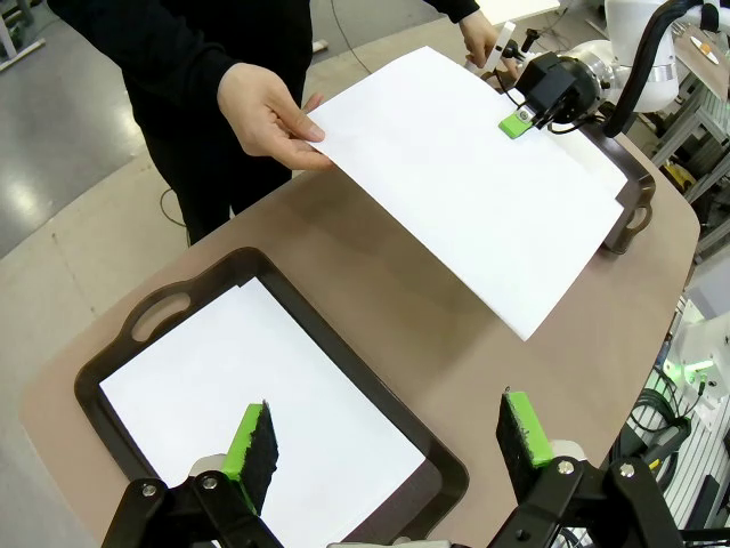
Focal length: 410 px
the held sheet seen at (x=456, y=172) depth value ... 38.4 centimeters
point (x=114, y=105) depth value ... 162.8 centimeters
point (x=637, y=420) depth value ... 68.3 centimeters
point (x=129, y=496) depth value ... 8.4 centimeters
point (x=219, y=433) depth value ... 42.0 centimeters
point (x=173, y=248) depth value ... 142.7 centimeters
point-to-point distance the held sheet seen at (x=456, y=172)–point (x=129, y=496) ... 37.5 centimeters
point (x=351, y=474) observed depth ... 42.9 centimeters
